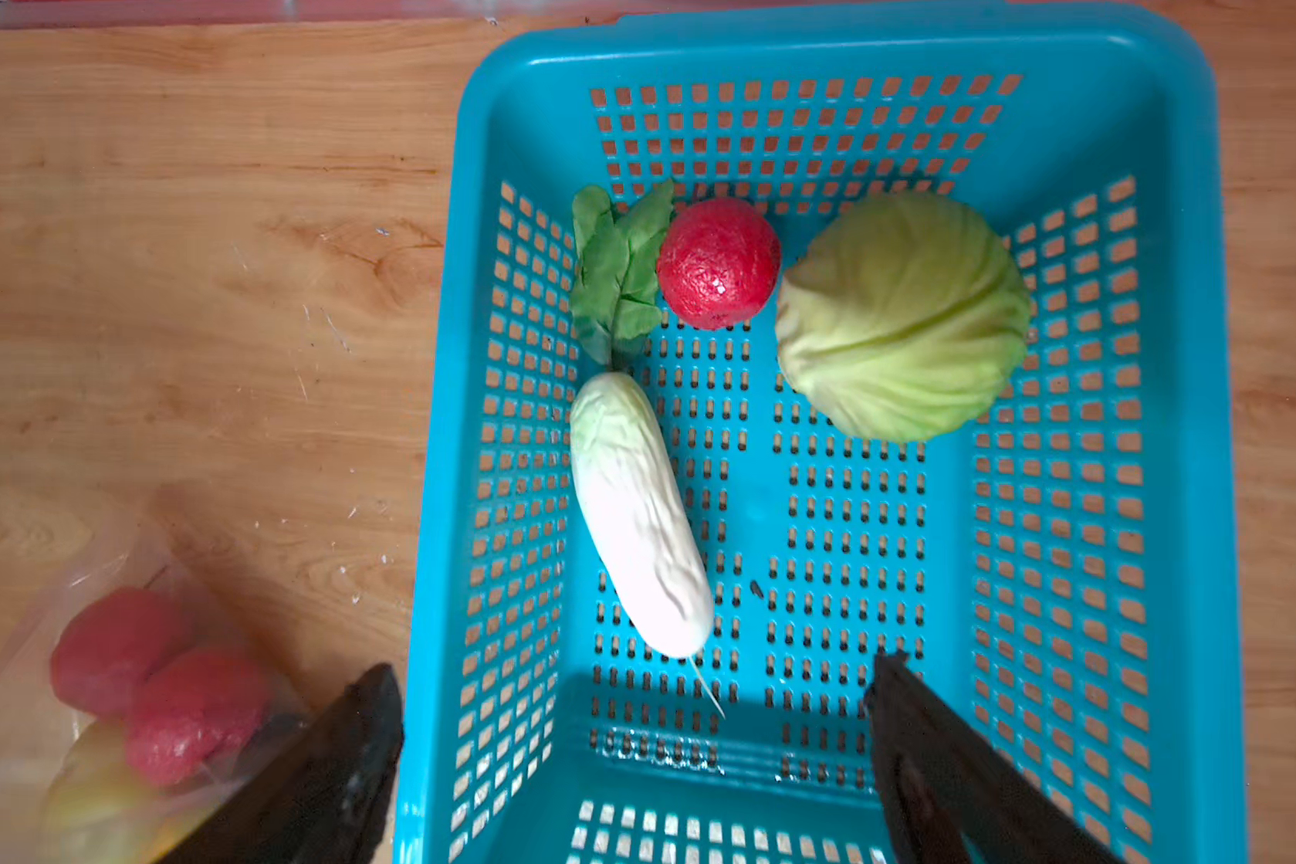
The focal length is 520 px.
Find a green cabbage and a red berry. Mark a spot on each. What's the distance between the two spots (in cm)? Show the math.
Green cabbage: pixel (902, 316), depth ≈ 19.5 cm
Red berry: pixel (717, 264), depth ≈ 23.6 cm
Gap in the image plane ≈ 6.9 cm
Depth gap = 23.6 - 19.5 = 4.1 cm
Total distance = sqrt(gap in the image plane^2 + depth gap^2) = sqrt(6.9^2 + 4.1^2) = 8.0 cm
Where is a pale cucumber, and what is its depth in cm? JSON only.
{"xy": [638, 513], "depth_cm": 23.8}
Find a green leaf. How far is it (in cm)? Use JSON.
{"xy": [617, 272], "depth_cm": 26.4}
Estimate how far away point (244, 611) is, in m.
0.319
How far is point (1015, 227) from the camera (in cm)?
23.6
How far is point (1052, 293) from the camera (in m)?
0.214
